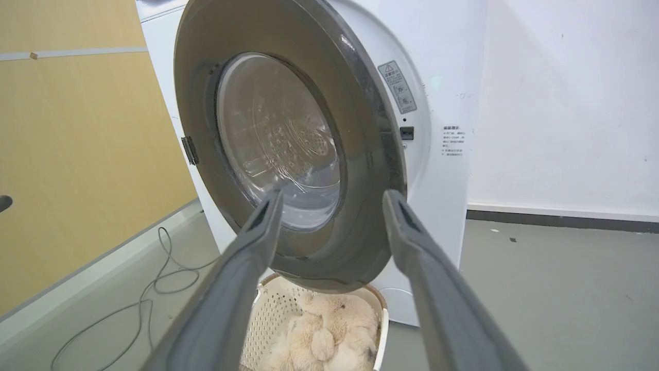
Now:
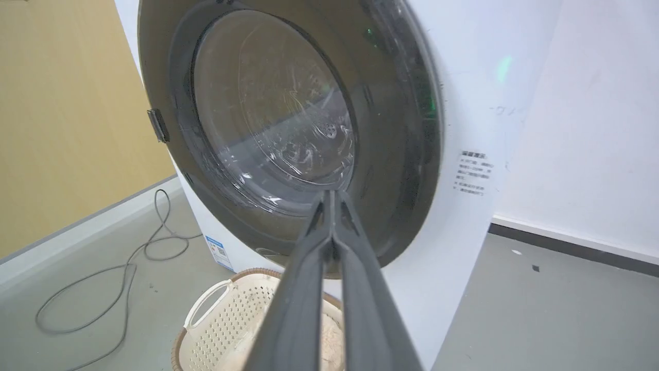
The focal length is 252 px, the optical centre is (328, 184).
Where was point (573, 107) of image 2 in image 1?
[512, 104]
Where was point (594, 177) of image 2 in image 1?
[541, 155]
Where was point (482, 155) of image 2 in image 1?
[456, 127]
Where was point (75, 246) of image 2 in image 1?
[78, 295]
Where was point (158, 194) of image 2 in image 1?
[161, 231]
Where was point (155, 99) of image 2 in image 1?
[187, 127]
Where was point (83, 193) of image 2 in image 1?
[85, 239]
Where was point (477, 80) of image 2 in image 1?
[444, 78]
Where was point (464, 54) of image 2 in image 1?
[433, 64]
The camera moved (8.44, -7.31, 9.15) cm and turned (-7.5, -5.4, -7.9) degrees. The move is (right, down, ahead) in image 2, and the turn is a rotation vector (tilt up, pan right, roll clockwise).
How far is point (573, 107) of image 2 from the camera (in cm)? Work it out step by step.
In image 1: (512, 104)
Lens distortion: too large to triangulate
Estimated depth ≈ 58.3 cm
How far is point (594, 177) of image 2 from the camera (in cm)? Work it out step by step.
In image 1: (541, 155)
Lens distortion: too large to triangulate
Estimated depth ≈ 62.3 cm
